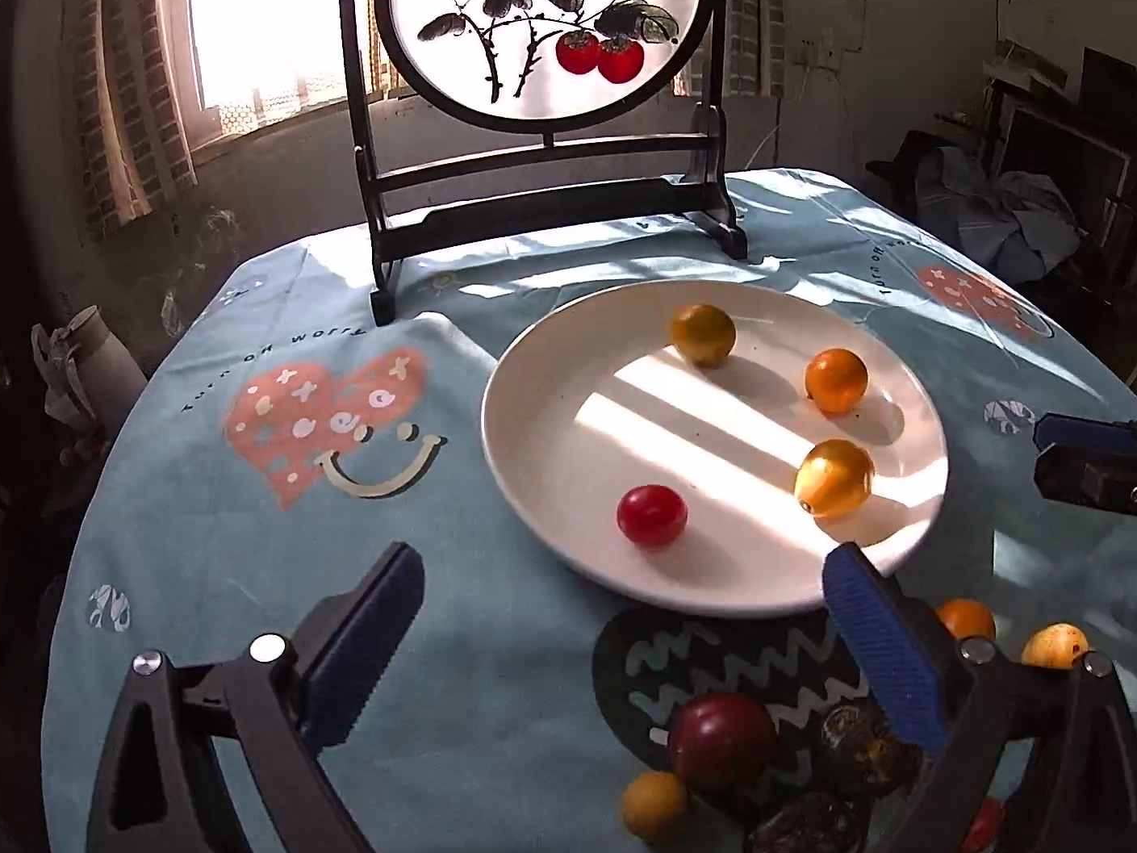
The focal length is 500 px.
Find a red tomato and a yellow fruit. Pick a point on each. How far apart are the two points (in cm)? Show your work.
Red tomato: pixel (650, 512), depth ~ 20.8 cm
Yellow fruit: pixel (833, 479), depth ~ 21.0 cm
Gap across the image ~ 8.5 cm
Depth gap = 21.0 - 20.8 = 0.2 cm
Distance = sqrt(gap across the image**2 + depth gap**2) = sqrt(8.5**2 + 0.2**2) = 8.5 cm
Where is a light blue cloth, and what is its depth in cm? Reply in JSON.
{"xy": [484, 771], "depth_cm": 14.6}
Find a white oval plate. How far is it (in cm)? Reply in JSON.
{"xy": [591, 407], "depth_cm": 29.4}
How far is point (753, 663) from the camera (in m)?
0.183
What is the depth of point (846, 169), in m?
1.166
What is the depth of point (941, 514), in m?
0.231
